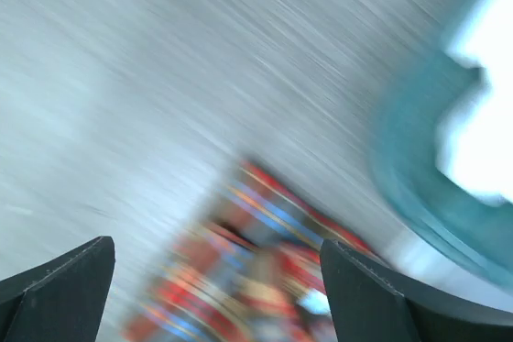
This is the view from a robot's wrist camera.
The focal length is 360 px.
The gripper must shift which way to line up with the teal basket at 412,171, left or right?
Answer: Right, I think.
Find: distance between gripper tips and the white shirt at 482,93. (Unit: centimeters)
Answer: It's 32.9 centimeters.
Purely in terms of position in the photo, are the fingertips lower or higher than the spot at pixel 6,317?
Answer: The fingertips are higher in the photo.
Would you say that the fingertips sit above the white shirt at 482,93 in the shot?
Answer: No.
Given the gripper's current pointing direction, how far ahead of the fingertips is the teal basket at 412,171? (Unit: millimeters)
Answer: 174 millimeters forward.
